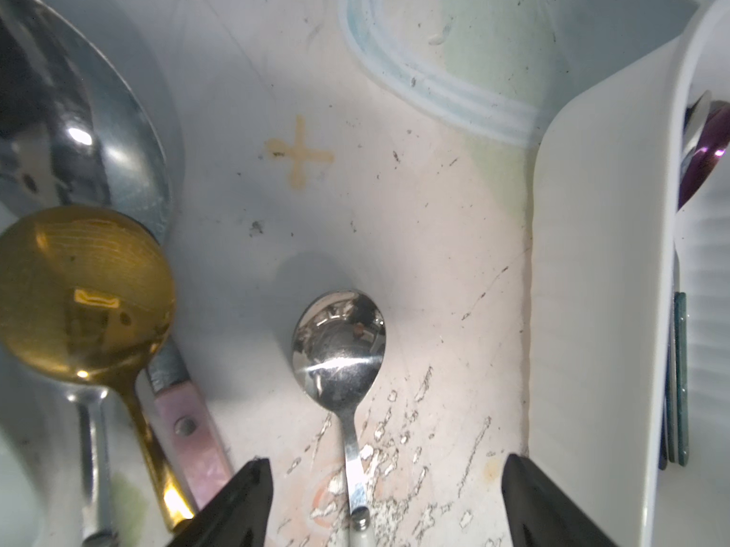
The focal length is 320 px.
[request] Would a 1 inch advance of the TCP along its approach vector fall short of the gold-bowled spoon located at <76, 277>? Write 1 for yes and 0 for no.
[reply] 0
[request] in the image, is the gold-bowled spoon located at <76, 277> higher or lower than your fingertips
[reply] Higher
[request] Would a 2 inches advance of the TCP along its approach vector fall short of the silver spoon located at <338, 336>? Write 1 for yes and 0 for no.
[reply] 0
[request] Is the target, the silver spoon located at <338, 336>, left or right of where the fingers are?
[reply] Left
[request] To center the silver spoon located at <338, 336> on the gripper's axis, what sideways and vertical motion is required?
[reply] 0.7 inches left, 0.9 inches up
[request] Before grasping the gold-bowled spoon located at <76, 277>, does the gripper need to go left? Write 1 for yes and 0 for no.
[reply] 1
